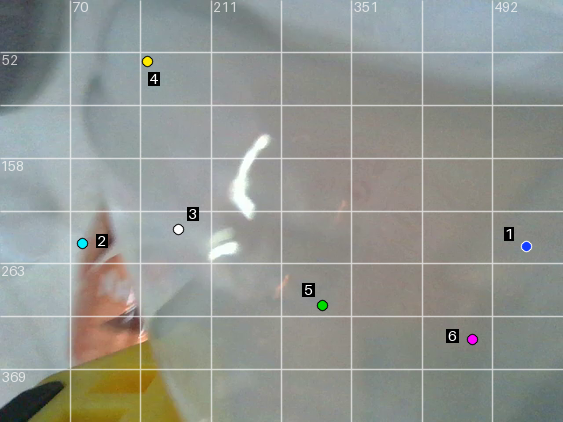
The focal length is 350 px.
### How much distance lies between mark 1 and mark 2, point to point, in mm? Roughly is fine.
265

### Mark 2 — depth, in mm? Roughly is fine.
247

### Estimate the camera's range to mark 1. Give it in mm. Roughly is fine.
140

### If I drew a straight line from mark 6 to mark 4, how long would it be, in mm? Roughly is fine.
207

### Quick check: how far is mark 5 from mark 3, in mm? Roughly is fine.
86

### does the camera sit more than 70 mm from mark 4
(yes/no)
Yes.

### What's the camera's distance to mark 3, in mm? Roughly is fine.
186

